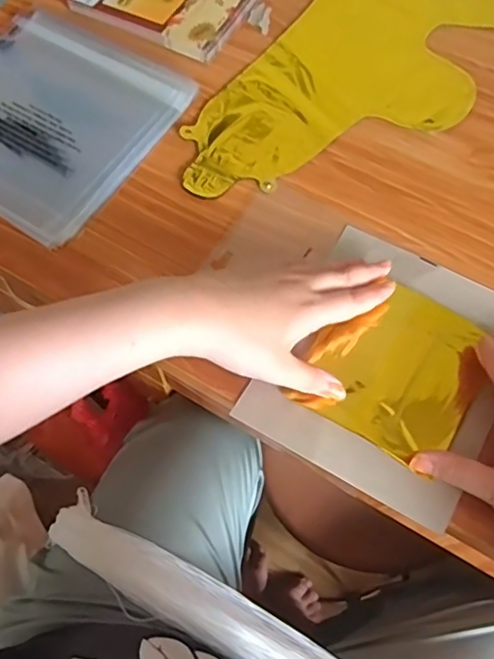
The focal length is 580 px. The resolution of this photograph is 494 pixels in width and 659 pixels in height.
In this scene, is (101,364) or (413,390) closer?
(101,364)

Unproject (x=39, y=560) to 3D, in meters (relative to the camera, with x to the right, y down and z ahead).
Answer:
(-0.218, 0.243, 0.581)

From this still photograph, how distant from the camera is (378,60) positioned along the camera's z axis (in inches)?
22.41

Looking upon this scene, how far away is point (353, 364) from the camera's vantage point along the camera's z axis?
43.2cm

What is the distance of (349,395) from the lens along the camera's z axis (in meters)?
0.421

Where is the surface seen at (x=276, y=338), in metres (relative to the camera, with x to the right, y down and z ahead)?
(0.019, 0.006, 0.388)

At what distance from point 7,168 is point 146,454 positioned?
31.3 centimetres

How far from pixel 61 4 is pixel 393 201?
0.397m

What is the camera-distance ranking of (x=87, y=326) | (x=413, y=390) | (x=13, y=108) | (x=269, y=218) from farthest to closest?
(x=13, y=108) > (x=269, y=218) > (x=413, y=390) > (x=87, y=326)

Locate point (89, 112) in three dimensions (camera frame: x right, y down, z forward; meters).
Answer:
(-0.147, -0.201, 0.541)

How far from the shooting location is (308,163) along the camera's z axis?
0.520m

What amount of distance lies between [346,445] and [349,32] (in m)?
0.411

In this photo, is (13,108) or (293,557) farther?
(293,557)

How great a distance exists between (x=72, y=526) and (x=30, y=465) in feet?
1.874

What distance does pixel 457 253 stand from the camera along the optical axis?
1.587 ft

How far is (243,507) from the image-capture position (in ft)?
2.058

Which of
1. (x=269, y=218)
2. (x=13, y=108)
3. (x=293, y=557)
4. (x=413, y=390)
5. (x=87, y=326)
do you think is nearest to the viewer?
(x=87, y=326)

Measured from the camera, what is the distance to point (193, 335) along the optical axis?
37.6 centimetres

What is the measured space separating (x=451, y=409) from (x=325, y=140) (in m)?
0.266

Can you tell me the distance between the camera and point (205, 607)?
520mm

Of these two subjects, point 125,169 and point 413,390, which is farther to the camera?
point 125,169

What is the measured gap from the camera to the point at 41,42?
577 millimetres

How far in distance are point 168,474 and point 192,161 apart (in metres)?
0.308
